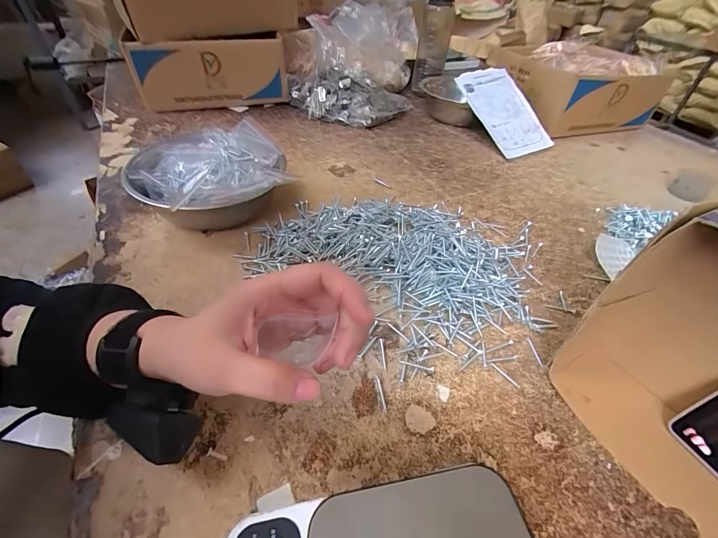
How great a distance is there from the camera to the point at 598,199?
1.968 feet

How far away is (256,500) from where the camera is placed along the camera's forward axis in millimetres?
243

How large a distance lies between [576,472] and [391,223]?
34.2 cm

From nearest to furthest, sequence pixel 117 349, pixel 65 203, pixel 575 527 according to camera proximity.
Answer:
pixel 117 349 < pixel 575 527 < pixel 65 203

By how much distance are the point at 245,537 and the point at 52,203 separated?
2323 millimetres

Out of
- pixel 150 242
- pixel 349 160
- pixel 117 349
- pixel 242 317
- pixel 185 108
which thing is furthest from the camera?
pixel 185 108

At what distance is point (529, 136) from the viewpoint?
0.719m

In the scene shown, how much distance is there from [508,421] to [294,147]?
57.8 centimetres

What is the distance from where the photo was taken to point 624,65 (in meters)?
0.798

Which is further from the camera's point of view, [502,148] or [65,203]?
[65,203]

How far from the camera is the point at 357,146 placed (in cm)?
68.5

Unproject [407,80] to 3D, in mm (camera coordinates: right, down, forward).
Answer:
(146, -572, 1014)

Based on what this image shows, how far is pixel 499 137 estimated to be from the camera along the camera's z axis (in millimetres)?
702

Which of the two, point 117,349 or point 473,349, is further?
point 473,349

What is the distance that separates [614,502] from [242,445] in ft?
0.965

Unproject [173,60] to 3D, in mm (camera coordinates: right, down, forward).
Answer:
(-389, -437, 702)

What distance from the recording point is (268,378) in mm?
165

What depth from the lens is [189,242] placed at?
44.3 centimetres

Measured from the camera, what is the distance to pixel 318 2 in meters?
1.166

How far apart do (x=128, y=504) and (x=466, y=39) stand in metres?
2.856

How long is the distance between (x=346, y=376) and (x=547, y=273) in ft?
1.011

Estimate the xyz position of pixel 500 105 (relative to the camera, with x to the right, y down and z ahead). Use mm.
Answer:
(306, -354, 723)

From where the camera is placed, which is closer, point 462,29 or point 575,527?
point 575,527
